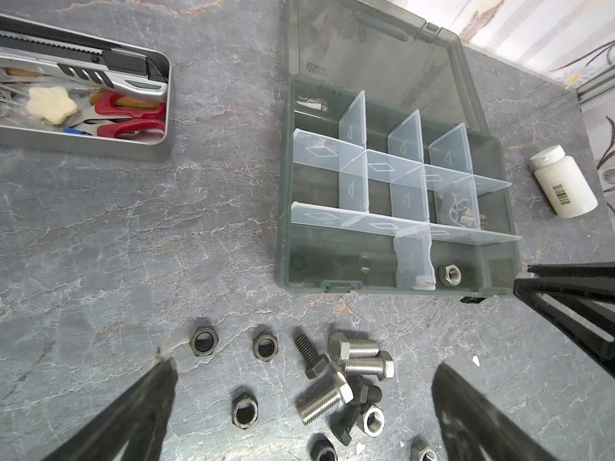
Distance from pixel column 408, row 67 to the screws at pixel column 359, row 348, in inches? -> 14.8 in.
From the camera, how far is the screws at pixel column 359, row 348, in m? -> 0.253 m.
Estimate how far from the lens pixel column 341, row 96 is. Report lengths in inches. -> 10.8 in.
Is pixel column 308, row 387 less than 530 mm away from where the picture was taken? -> Yes.
